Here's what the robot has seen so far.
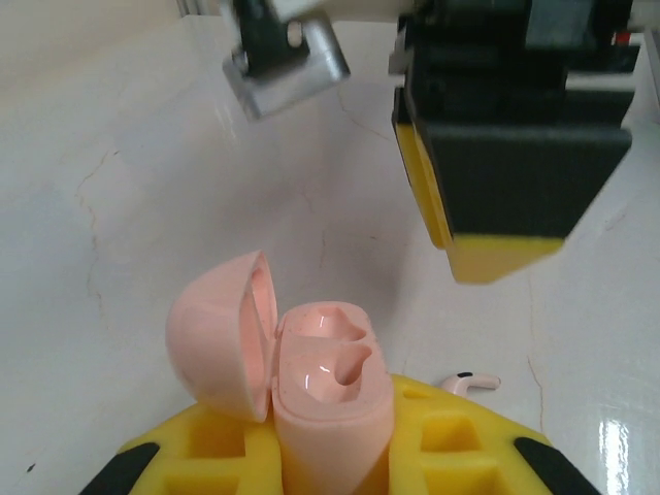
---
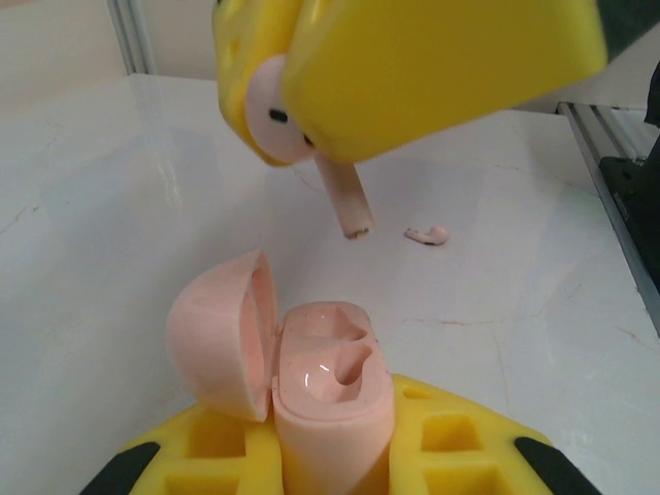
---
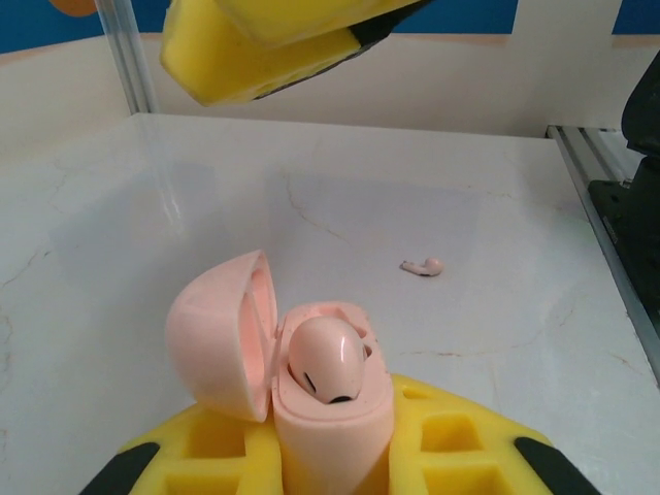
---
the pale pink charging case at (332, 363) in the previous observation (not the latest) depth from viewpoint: 0.08 m
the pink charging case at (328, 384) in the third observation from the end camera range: 0.07 m
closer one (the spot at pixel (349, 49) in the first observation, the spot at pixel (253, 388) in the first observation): the spot at pixel (253, 388) in the first observation
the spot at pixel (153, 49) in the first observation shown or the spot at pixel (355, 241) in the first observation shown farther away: the spot at pixel (153, 49) in the first observation shown
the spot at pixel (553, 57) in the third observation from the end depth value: 0.11 m
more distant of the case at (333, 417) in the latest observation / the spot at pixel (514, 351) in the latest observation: the spot at pixel (514, 351) in the latest observation
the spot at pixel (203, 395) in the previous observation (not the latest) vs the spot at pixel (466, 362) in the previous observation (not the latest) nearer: the spot at pixel (203, 395) in the previous observation (not the latest)
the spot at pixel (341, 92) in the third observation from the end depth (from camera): 0.45 m
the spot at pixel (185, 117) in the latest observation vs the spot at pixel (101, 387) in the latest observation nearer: the spot at pixel (101, 387) in the latest observation
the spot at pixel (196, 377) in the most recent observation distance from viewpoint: 0.06 m
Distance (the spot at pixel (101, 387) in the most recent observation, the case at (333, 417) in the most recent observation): 0.24 m
